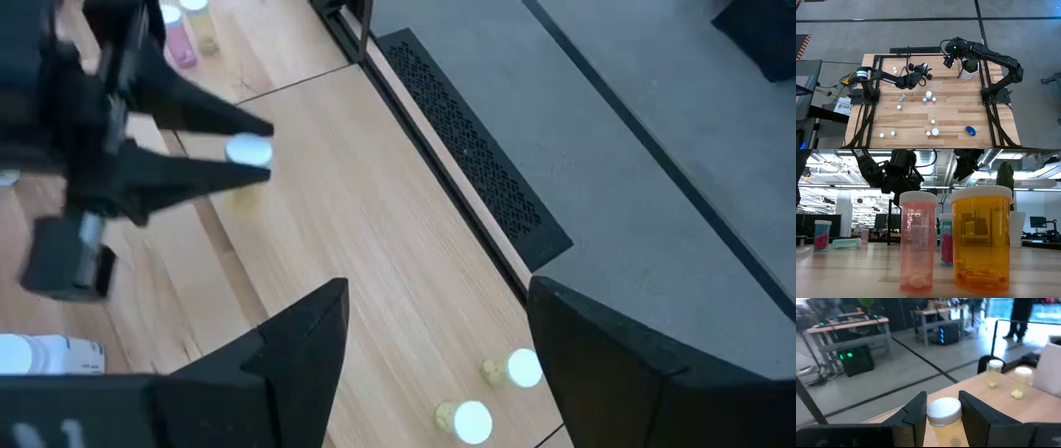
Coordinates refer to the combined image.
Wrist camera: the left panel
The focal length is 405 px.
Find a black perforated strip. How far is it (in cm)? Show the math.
Location: (479, 157)
Edge pixels: (386, 35), (553, 259)
Apparent size = sqrt((553 - 386)^2 + (259 - 35)^2) = 279 px
True size ≈ 59.8 cm
Distance = focal length * true size / apparent size = 405 * 59.8 / 279 = 86.8 cm
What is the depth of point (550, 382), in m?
0.092
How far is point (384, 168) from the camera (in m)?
0.403
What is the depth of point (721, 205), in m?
1.650
